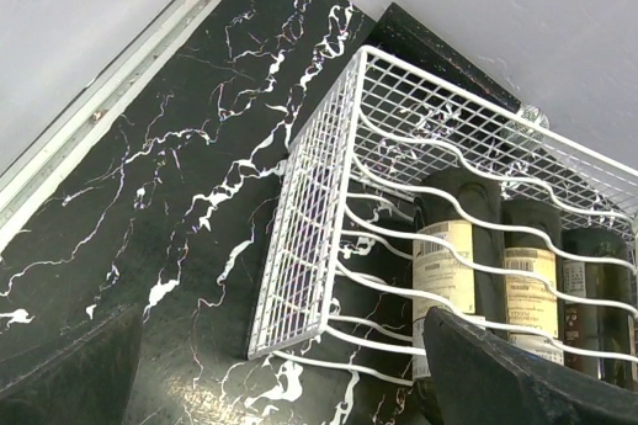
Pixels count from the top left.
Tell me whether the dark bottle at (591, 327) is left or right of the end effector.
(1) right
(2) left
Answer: 1
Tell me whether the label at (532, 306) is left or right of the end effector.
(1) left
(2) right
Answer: 2
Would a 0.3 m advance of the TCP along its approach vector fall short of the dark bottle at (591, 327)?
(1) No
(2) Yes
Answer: 1
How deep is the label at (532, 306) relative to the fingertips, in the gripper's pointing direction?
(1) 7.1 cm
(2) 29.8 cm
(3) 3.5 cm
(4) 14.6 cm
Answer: 4
